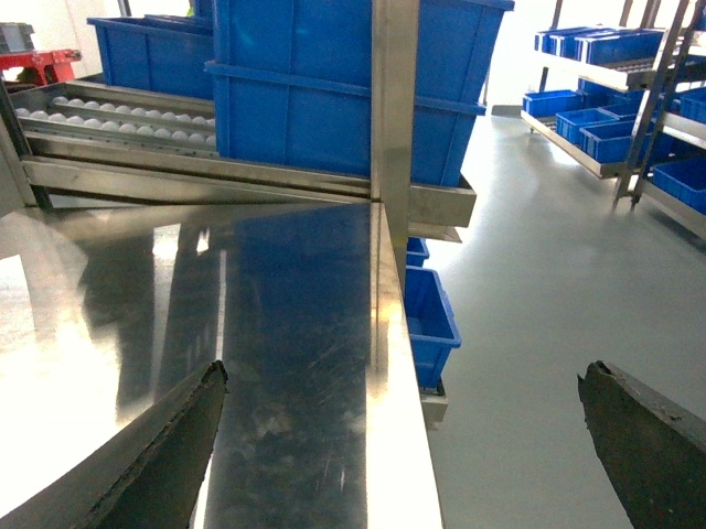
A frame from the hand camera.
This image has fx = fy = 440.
the spot at (437, 377) observed depth ... 114 cm
the small blue bin at (429, 313) or the spot at (31, 219) nearer camera ... the spot at (31, 219)
distance from camera to the spot at (120, 137) ... 92 cm
the spot at (301, 472) distance from viewpoint ... 31 cm
estimated depth of the spot at (437, 159) ... 80 cm
